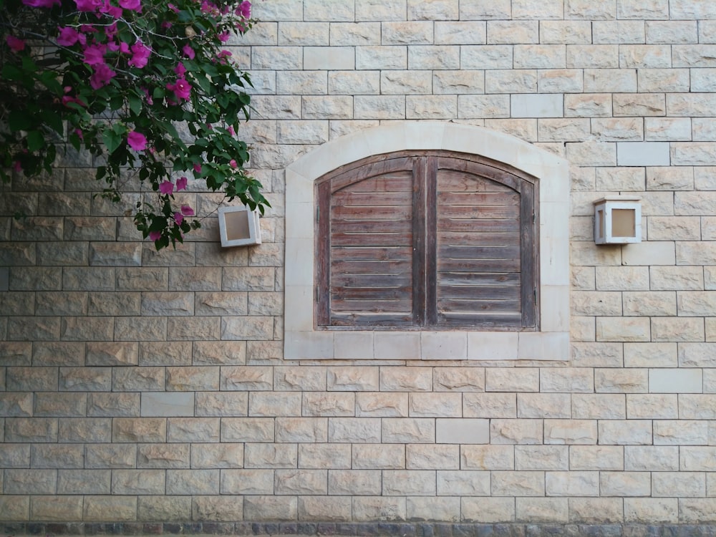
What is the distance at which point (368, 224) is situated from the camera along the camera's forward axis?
223 inches

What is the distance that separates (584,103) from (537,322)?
6.37 feet

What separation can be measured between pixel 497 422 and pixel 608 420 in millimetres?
945

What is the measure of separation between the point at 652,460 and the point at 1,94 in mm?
5794

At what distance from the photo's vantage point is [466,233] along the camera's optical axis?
5.62 meters

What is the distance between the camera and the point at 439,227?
18.5 ft

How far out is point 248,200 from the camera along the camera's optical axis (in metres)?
4.52

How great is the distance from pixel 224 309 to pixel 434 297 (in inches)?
72.3

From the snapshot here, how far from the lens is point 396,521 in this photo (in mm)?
5395

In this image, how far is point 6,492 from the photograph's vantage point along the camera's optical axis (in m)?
5.48

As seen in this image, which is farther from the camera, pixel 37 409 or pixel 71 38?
pixel 37 409

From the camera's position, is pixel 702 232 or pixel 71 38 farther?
pixel 702 232

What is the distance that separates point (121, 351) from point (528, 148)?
3.94 m

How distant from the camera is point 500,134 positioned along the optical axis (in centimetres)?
553

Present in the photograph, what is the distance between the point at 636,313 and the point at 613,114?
1.74 meters

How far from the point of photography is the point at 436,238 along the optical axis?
18.4 ft

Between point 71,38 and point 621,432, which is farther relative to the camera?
point 621,432

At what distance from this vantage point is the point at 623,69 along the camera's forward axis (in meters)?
5.53

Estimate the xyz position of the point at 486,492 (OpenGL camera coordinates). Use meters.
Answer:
(1.09, -1.89, -5.39)

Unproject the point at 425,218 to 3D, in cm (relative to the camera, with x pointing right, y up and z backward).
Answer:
(60, 44, -562)

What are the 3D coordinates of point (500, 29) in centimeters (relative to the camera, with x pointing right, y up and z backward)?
(124, 208, -555)
